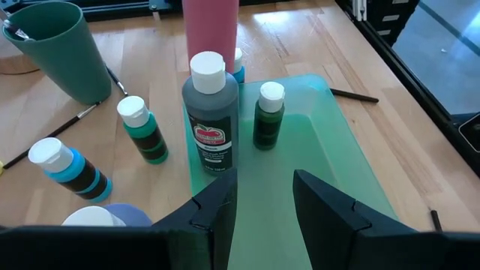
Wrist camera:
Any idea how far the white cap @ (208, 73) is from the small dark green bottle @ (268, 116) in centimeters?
11.2 cm
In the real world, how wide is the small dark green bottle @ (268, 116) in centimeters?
3.3 cm
